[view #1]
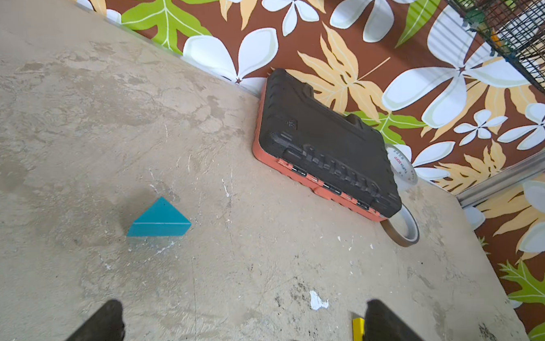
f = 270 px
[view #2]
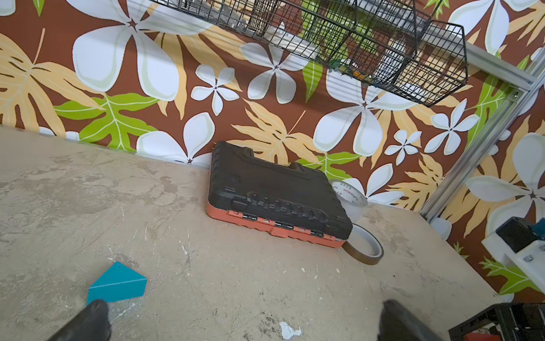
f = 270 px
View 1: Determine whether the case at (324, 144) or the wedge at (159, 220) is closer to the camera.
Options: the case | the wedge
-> the wedge
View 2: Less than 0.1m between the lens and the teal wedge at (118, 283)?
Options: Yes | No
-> No
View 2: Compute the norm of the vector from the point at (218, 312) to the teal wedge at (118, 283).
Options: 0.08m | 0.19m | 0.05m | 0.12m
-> 0.12m
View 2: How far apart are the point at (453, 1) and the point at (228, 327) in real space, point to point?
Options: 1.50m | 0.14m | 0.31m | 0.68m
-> 0.68m
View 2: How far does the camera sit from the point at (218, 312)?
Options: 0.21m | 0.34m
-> 0.34m
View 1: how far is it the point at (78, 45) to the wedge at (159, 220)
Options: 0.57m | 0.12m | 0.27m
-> 0.27m
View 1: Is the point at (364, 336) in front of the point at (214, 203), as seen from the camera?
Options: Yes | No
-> Yes
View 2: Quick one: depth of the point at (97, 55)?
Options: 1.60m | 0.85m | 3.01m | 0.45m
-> 0.45m
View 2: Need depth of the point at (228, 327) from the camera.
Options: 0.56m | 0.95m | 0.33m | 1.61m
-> 0.33m
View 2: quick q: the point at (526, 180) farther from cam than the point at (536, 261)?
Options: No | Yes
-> Yes
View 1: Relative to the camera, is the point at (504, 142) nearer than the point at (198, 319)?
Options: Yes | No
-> No
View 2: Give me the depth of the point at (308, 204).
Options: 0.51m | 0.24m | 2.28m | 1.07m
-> 0.51m
